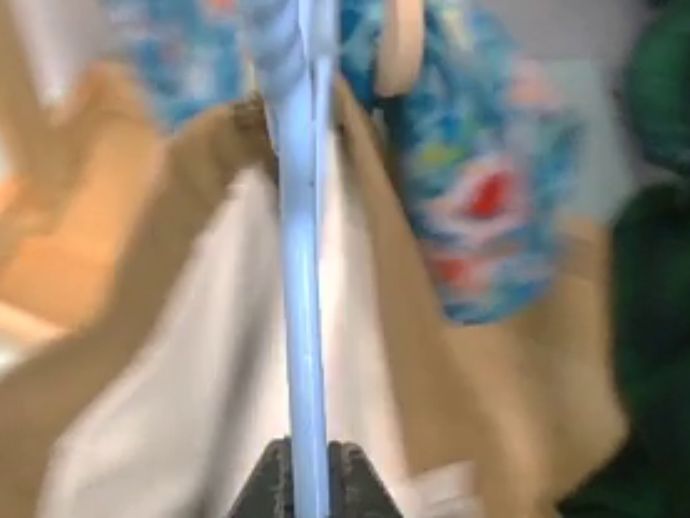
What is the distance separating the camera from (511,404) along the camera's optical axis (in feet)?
2.16

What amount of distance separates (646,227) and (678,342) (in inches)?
3.32

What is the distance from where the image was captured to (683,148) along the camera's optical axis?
1.153 ft

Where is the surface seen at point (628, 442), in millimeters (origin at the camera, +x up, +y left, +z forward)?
(-117, -181, 618)

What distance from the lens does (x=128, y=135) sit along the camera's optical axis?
2.585 feet

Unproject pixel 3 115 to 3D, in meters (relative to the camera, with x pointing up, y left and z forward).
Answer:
(0.092, 0.221, 0.635)

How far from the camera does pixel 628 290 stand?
0.61 m

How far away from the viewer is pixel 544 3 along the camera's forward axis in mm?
789

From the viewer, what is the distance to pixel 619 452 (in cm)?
62.2

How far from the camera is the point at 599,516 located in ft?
1.83

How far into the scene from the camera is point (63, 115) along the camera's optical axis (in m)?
0.73
